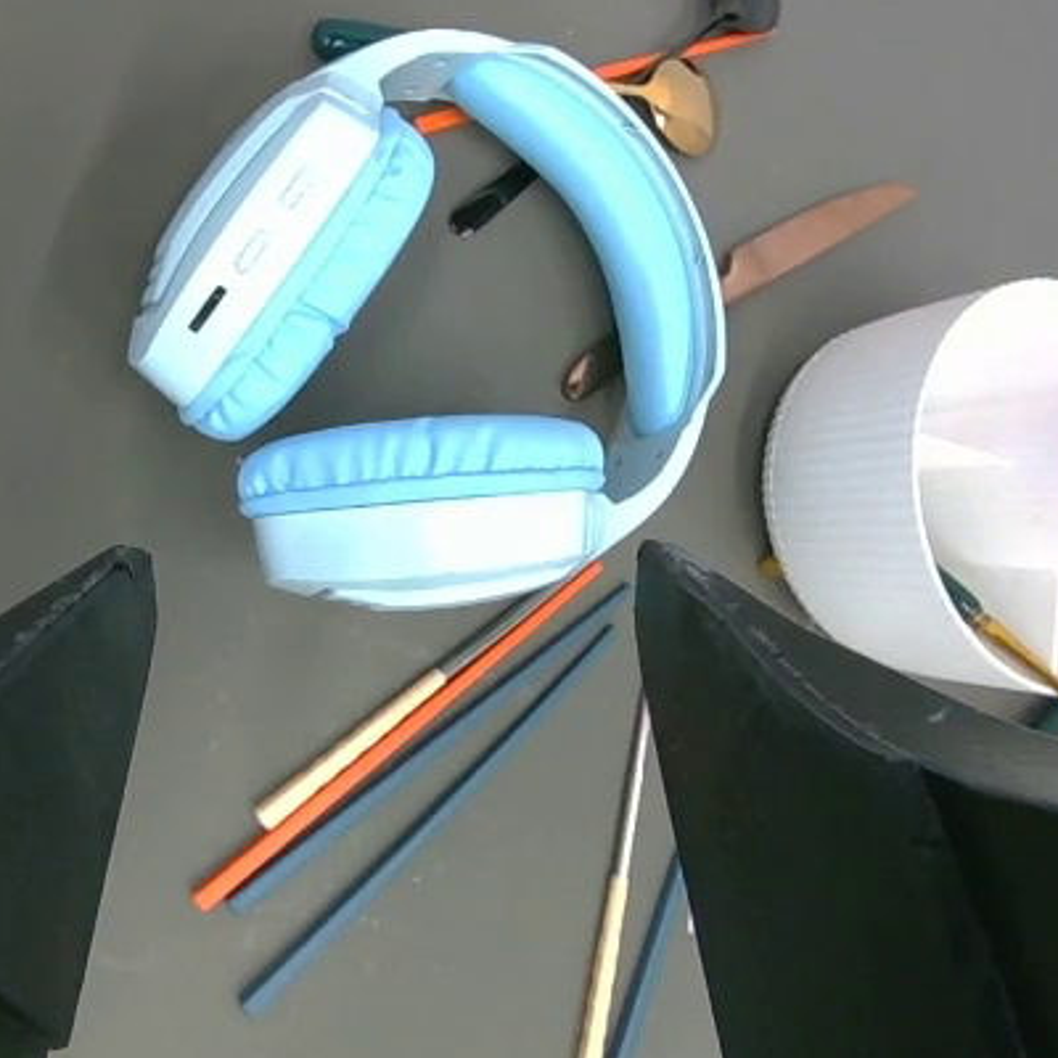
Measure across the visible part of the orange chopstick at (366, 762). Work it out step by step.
True size ≈ 18.8 cm
Endpoints: (200, 903), (602, 564)
Apparent size = sqrt((602 - 200)^2 + (903 - 564)^2) = 526 px
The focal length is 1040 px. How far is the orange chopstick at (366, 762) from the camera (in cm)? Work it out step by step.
Distance = focal length * true size / apparent size = 1040 * 18.8 / 526 = 37.2 cm
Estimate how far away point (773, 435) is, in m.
0.415
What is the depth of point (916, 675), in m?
0.428
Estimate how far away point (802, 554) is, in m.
0.395
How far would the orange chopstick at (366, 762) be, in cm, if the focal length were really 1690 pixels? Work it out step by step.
Distance = focal length * true size / apparent size = 1690 * 18.8 / 526 = 60.4 cm
